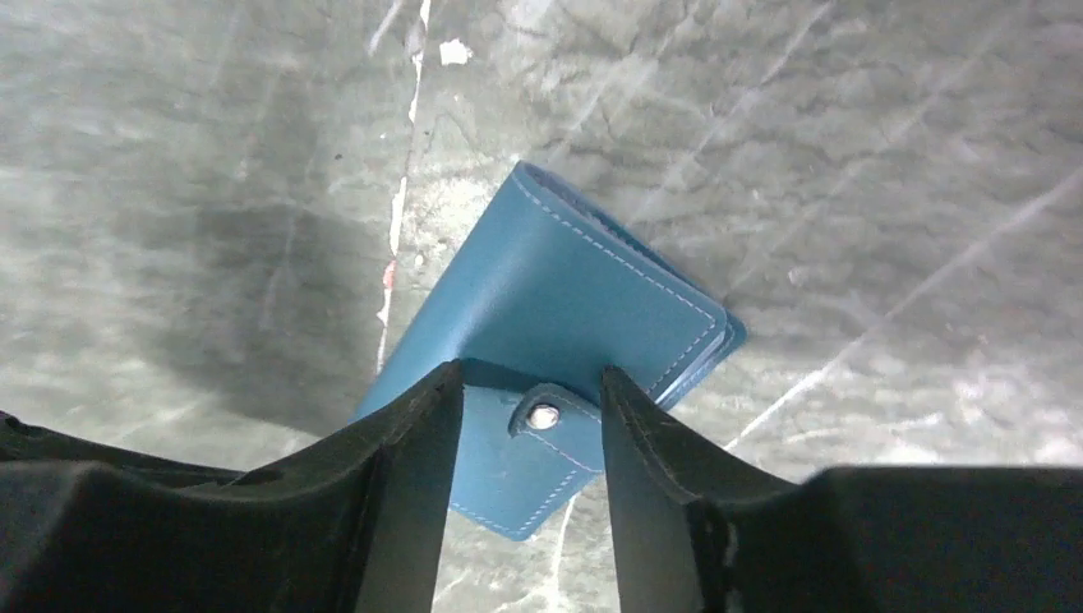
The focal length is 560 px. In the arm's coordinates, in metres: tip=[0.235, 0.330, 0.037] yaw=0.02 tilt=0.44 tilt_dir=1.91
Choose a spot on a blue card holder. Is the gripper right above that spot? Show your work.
Blue card holder: at (558, 300)
Spot straight below the gripper: (530, 373)
Error right in the picture ≈ 0.007 m
Error up in the picture ≈ 0.022 m
Picture right, in the arm's axes = (cos(yaw), sin(yaw)) = (cos(0.02), sin(0.02)) = (1.000, 0.020)
Picture up, in the arm's axes = (-sin(yaw), cos(yaw)) = (-0.020, 1.000)
Move = error right · picture right + error up · picture up = 0.007 · (1.000, 0.020) + 0.022 · (-0.020, 1.000) = (0.007, 0.022) m
Target = tip + move = (0.235, 0.330) + (0.007, 0.022) = (0.242, 0.352) m
Length of the move = √(0.007² + 0.022²) = 0.023 m
Lined up (within 0.02 m)? 0.023 ≥ 0.02, so no
